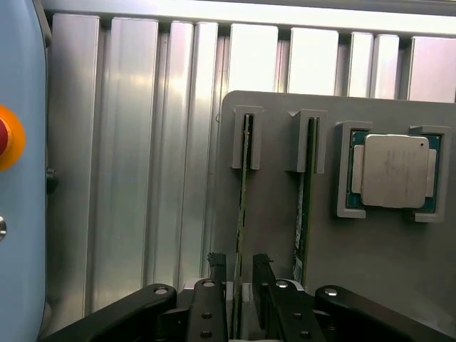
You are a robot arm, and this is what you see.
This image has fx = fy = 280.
Tracing a straight line with your finger from the teach pendant toward the square silver processor chip at pixel 395,171, do you move left or right? Return JSON.
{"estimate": "right"}
After releasing the square silver processor chip at pixel 395,171, which way in the camera image should the wrist move to get to the teach pendant, right or left? Return JSON.
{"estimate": "left"}
